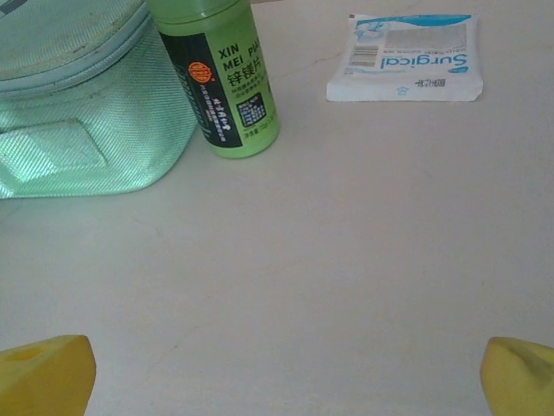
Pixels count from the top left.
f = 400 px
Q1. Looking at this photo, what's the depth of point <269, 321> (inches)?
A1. About 7.0 inches.

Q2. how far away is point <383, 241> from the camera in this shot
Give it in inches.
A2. About 7.5 inches.

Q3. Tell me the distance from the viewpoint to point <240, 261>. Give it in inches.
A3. About 7.9 inches.

